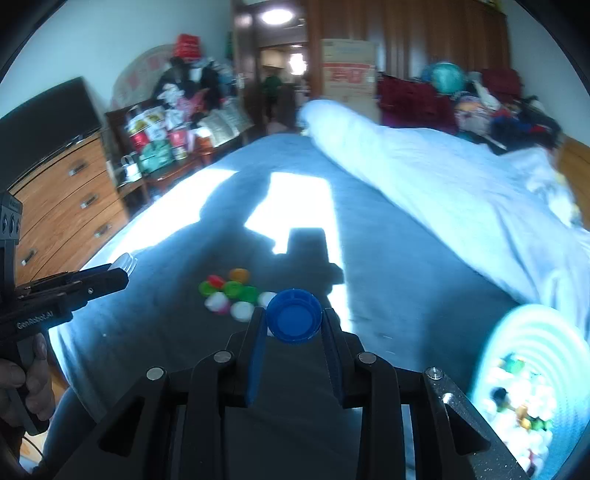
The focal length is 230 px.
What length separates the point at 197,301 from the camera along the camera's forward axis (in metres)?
0.346

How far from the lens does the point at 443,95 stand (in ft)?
3.371

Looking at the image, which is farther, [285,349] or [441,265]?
[441,265]

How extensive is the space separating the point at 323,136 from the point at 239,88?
1.491 metres

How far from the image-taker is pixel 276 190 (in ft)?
2.135

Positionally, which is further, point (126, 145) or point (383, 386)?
point (126, 145)

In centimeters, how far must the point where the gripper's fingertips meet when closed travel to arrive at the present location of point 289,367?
17.3

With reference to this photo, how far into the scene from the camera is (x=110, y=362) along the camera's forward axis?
0.243 m

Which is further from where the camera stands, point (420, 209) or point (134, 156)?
point (134, 156)

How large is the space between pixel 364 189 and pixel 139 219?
0.696m

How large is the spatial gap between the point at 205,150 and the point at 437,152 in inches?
58.05

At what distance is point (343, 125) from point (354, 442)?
99.5 cm

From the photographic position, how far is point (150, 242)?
0.475 meters

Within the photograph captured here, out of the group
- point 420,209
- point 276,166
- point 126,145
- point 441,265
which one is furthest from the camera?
point 126,145

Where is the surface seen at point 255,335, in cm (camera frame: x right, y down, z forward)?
(-1.5, 3.5, 9.5)

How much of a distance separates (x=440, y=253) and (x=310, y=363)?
1.267 ft

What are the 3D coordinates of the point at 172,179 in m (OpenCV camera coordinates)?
(-0.721, -0.463, 1.192)

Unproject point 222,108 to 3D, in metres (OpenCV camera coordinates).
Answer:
(-0.580, -1.251, 1.574)

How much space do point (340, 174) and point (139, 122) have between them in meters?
1.319

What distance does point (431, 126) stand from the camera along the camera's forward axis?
1097mm

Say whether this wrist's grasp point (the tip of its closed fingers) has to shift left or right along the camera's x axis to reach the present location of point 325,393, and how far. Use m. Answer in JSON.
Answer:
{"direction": "right", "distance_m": 0.041}

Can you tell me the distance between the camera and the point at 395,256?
1.413 feet

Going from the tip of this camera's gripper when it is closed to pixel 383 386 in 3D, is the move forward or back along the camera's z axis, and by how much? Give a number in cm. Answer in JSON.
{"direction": "back", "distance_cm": 6.9}

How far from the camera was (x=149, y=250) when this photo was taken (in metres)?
0.451

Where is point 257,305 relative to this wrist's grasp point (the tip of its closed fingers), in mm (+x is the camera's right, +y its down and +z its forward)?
(-51, 40, 209)

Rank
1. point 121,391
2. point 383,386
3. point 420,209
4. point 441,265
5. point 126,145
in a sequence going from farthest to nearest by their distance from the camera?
1. point 126,145
2. point 420,209
3. point 441,265
4. point 121,391
5. point 383,386

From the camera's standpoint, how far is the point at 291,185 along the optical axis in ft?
2.228
